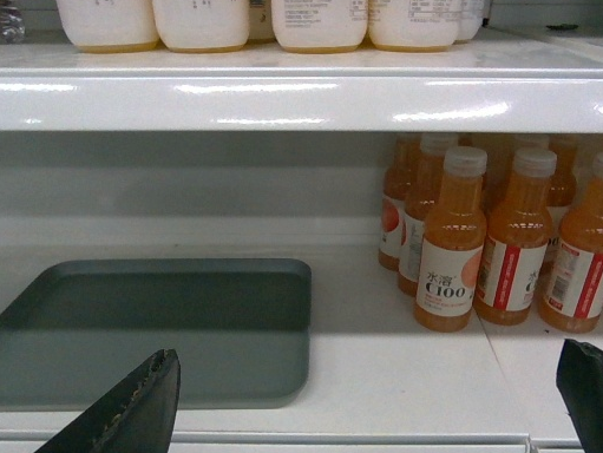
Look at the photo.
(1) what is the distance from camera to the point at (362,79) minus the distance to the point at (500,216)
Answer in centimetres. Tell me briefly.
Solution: Close to -23.1 centimeters.
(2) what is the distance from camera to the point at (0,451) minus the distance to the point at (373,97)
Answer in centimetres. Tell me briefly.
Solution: Close to 15.5 centimeters.
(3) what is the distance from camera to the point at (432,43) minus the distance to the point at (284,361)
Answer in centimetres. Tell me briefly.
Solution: Close to -15.3 centimeters.
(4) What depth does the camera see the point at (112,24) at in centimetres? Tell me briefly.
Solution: 32.2 centimeters, roughly.
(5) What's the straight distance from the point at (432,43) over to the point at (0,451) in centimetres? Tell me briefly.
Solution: ~47.0 centimeters
